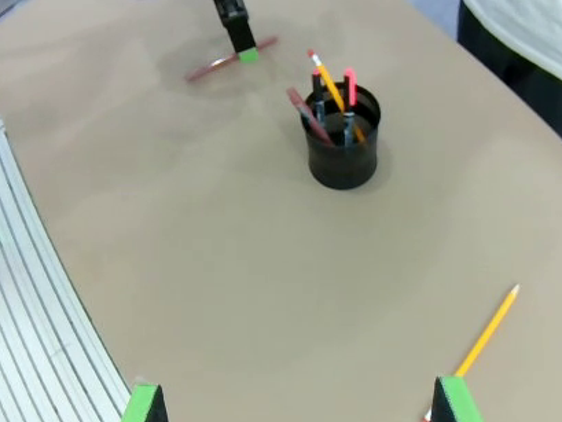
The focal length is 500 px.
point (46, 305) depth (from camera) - 28 inches.
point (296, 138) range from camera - 24 inches.
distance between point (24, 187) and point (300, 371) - 24 inches.
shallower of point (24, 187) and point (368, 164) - Point (368, 164).
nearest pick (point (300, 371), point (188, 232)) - Point (300, 371).
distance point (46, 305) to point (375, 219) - 21 inches.
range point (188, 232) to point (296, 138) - 7 inches.
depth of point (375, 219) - 22 inches.
